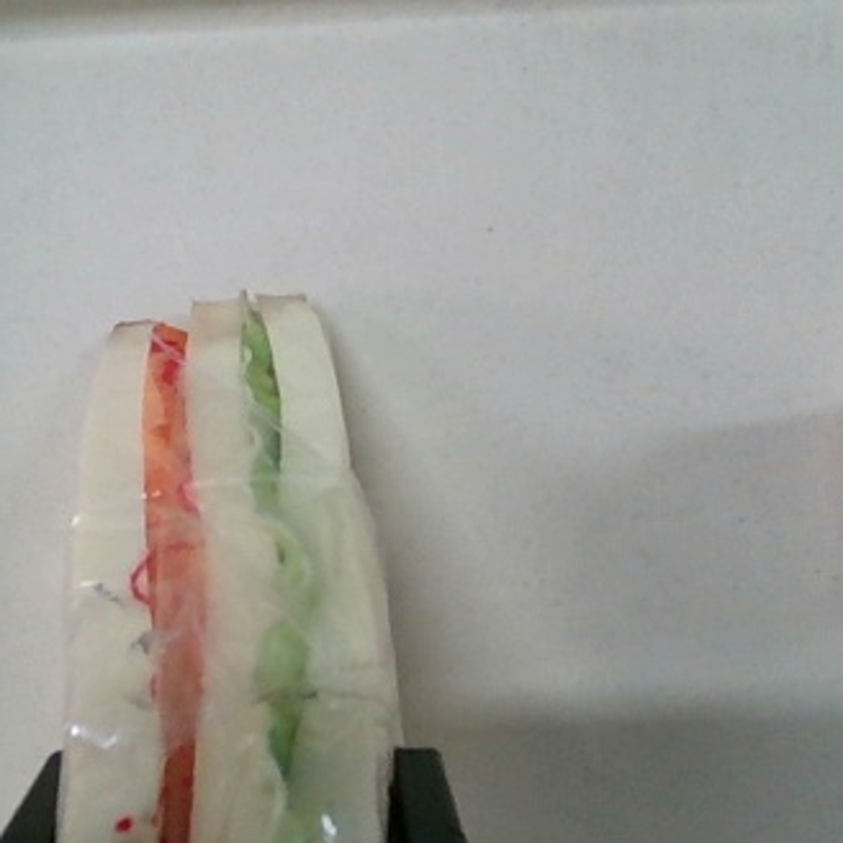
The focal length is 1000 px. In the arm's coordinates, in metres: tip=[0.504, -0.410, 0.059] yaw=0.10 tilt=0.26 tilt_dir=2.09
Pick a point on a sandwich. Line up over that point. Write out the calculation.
Sandwich: at (224, 571)
Going straight down, the gripper lands at: (234, 750)
Gap right in the image ≈ 0.001 m
Gap up in the image ≈ 0.029 m
Image right, in the arm's axes = (cos(yaw), sin(yaw)) = (cos(0.10), sin(0.10)) = (0.995, 0.100)
Image up, in the arm's axes = (-sin(yaw), cos(yaw)) = (-0.100, 0.995)
Move = gap right * image right + gap up * image up = 0.001 * (0.995, 0.100) + 0.029 * (-0.100, 0.995) = (-0.002, 0.029) m
Goal = tip + move = (0.504, -0.410) + (-0.002, 0.029) = (0.502, -0.381) m
Length of the move = sqrt((-0.002)^2 + 0.029^2) = 0.029 m
Already lined up (within 0.02 m)? 0.029 >= 0.02, so no
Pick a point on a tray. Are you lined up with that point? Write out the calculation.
Tray: at (636, 240)
Going straight down, the gripper lands at: (234, 750)
Gap right in the image ≈ 0.079 m
Gap up in the image ≈ 0.096 m
Image right, in the arm's axes = (cos(yaw), sin(yaw)) = (cos(0.10), sin(0.10)) = (0.995, 0.100)
Image up, in the arm's axes = (-sin(yaw), cos(yaw)) = (-0.100, 0.995)
Move = gap right * image right + gap up * image up = 0.079 * (0.995, 0.100) + 0.096 * (-0.100, 0.995) = (0.069, 0.103) m
Goal = tip + move = (0.504, -0.410) + (0.069, 0.103) = (0.573, -0.307) m
Length of the move = sqrt(0.069^2 + 0.103^2) = 0.124 m
Lined up (within 0.02 m)? 0.124 >= 0.02, so no
